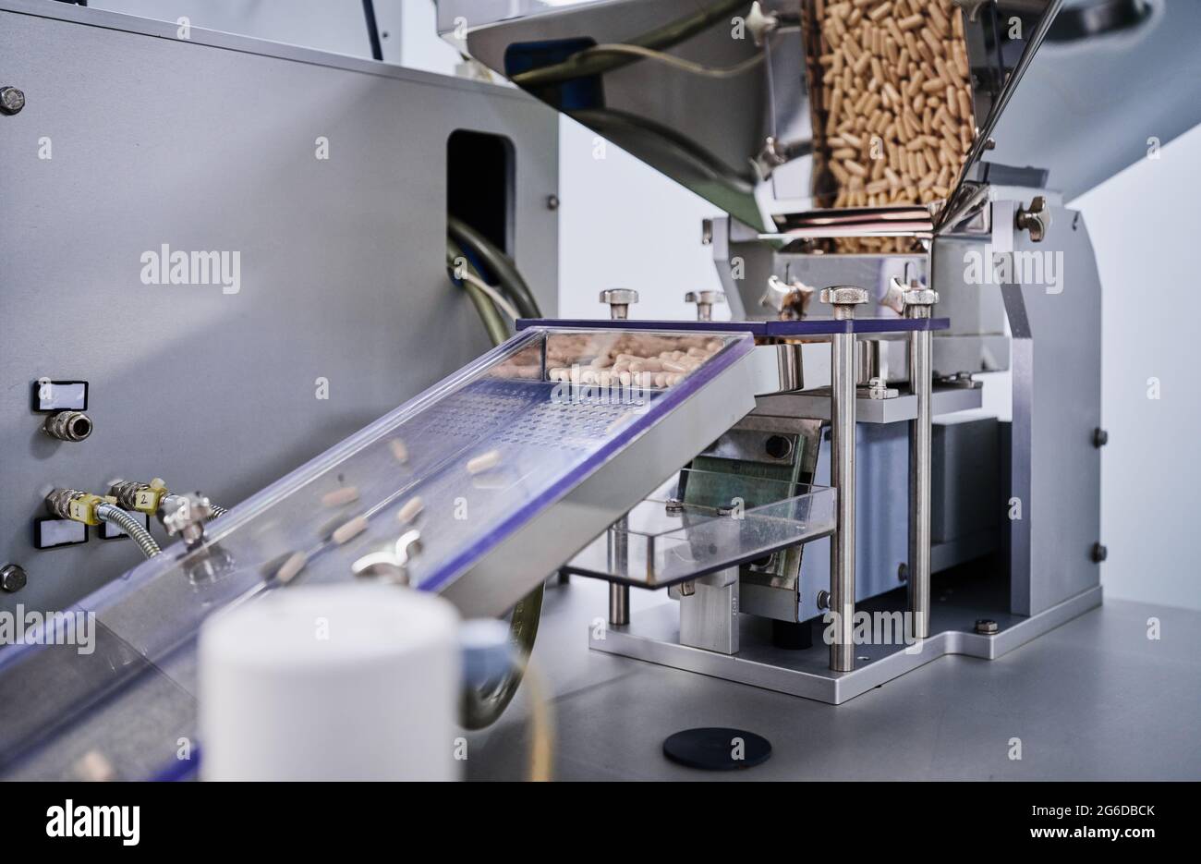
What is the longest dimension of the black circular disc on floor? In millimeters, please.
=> Roughly 61 mm at its longest.
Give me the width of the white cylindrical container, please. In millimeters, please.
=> Approximately 94 mm.
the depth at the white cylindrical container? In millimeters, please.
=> 619 mm or so.
